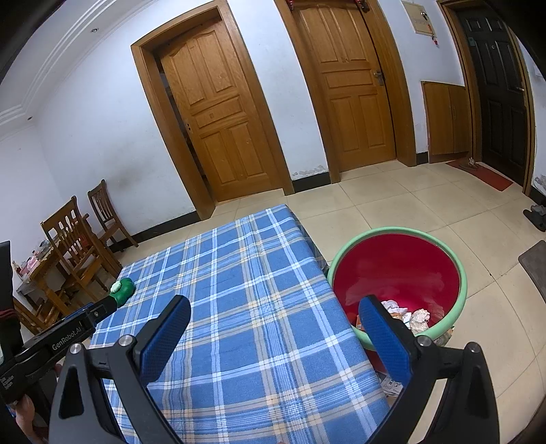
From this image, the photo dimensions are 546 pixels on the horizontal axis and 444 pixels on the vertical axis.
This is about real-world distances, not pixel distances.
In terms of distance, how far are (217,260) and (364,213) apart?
120.7cm

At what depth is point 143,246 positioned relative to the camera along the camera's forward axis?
83.37 inches

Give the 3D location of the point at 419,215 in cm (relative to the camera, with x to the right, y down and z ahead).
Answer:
(97.3, -14.7, 114.9)

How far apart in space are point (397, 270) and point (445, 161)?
87.95 inches

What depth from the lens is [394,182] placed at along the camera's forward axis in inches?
61.49

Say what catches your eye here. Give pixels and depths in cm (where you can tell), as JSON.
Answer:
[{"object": "crumpled trash", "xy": [421, 317], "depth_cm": 36.6}, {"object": "basin", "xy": [457, 269]}]

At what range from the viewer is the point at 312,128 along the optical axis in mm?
1583

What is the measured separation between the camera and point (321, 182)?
186.1 centimetres

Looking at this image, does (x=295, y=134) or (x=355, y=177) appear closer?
(x=295, y=134)

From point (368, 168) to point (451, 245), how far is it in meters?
1.32

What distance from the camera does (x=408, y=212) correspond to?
47.66 inches

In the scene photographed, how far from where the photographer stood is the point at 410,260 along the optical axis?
0.37 m

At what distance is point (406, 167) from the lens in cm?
173.2

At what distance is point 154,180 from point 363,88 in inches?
90.04

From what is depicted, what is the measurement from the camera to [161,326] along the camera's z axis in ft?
0.25

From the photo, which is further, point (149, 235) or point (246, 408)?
point (149, 235)

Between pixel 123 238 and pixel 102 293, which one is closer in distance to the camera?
pixel 102 293

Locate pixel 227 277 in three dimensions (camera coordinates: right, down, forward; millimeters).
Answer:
(-87, 75, 378)
